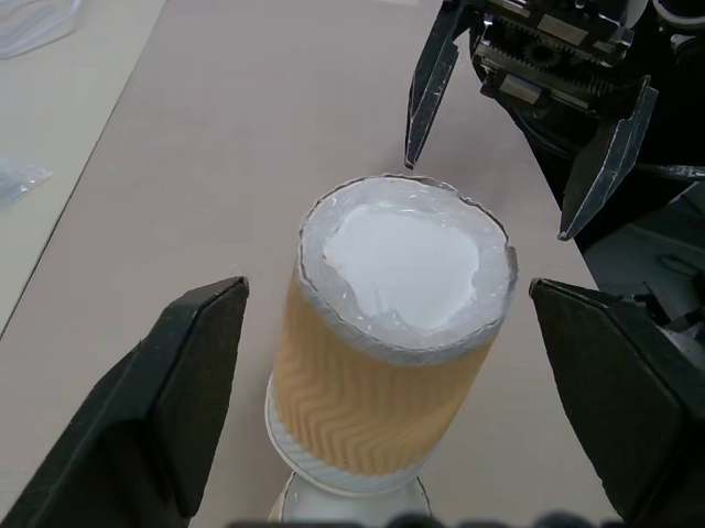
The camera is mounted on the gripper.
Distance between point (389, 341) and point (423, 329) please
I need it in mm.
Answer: Approx. 8 mm
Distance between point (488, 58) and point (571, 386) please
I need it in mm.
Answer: Approx. 168 mm
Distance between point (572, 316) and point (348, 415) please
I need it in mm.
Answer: Approx. 56 mm
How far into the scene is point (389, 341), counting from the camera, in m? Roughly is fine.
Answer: Approx. 0.09 m
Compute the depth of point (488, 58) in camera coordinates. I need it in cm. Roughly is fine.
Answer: Approx. 20 cm
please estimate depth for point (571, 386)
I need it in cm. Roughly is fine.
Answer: Approx. 8 cm
